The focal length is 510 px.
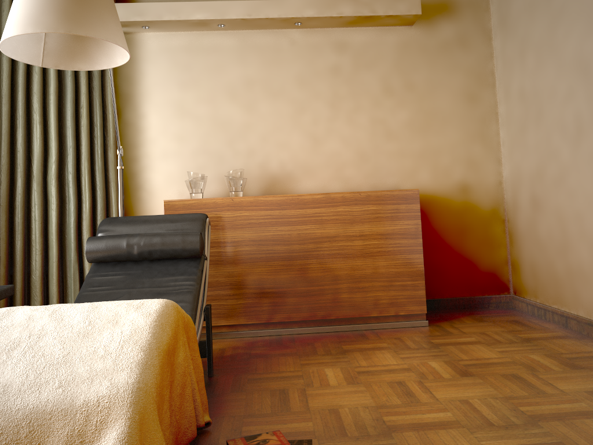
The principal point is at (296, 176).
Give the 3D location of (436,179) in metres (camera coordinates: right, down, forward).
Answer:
(1.06, 0.02, 3.85)

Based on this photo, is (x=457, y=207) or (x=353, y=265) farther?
(x=457, y=207)

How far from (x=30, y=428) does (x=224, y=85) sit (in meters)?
2.93

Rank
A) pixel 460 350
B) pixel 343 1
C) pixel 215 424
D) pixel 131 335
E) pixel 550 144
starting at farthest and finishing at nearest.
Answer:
pixel 343 1, pixel 550 144, pixel 460 350, pixel 215 424, pixel 131 335

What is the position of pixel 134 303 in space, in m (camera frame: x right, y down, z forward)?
(-0.52, 0.40, 1.62)

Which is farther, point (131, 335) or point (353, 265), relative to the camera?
point (353, 265)

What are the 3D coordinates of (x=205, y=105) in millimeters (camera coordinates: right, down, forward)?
(-677, -529, 3795)

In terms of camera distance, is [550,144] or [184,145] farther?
[184,145]

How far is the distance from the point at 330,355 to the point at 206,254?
2.84 ft

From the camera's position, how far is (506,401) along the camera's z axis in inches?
79.0

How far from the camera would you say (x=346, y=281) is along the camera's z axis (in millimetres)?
3317

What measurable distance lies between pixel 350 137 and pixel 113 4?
2.22 meters

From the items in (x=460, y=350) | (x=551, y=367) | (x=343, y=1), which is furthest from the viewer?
(x=343, y=1)

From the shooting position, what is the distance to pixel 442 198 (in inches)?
151

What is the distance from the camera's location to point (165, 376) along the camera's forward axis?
1413mm

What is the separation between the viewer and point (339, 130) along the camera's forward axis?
3838 mm

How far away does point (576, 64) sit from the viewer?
293 centimetres

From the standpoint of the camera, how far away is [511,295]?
3.81 meters

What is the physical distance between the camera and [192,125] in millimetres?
3777

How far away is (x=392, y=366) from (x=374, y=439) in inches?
32.4

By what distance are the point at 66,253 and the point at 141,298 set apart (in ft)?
3.87

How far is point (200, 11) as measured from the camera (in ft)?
11.8

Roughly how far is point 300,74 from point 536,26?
64.2 inches
